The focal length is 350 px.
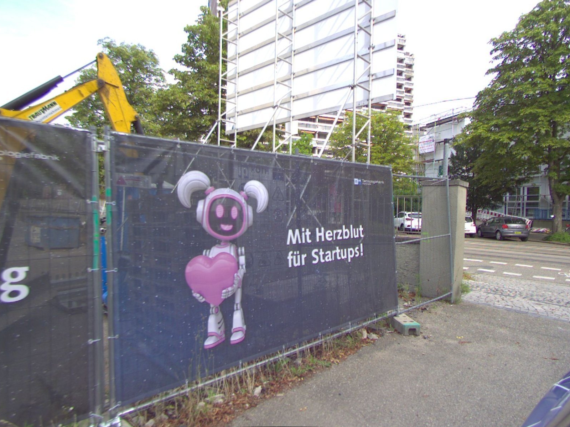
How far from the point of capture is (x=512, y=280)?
29.3 ft

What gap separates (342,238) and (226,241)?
148cm

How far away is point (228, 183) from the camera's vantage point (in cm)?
292

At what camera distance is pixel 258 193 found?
3.16 metres

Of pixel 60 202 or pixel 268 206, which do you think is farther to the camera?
pixel 268 206

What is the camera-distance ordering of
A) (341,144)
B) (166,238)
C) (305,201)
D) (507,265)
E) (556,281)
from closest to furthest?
(166,238), (305,201), (556,281), (507,265), (341,144)

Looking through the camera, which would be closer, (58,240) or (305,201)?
(58,240)

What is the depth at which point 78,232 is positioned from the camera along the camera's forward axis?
7.10 feet

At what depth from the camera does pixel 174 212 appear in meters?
2.62

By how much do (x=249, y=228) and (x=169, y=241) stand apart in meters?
0.75

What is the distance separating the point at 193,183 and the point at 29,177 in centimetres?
104

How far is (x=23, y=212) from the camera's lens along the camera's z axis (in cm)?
199

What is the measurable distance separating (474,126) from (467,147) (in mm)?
5463

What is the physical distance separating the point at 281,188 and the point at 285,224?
34 centimetres

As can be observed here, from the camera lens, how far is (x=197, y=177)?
2.80 m

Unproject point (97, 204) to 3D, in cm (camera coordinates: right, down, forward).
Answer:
(-124, -6, 232)

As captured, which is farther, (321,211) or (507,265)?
(507,265)

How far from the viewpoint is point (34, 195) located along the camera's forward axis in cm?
203

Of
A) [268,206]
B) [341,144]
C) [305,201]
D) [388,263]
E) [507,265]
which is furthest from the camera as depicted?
[341,144]

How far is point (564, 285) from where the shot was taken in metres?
8.33

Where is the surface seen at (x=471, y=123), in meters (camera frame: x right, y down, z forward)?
(11.37, -5.29, 21.60)

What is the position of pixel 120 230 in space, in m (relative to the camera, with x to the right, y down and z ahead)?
(-1.10, 0.11, 2.36)

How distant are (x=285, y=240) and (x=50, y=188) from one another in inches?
75.7
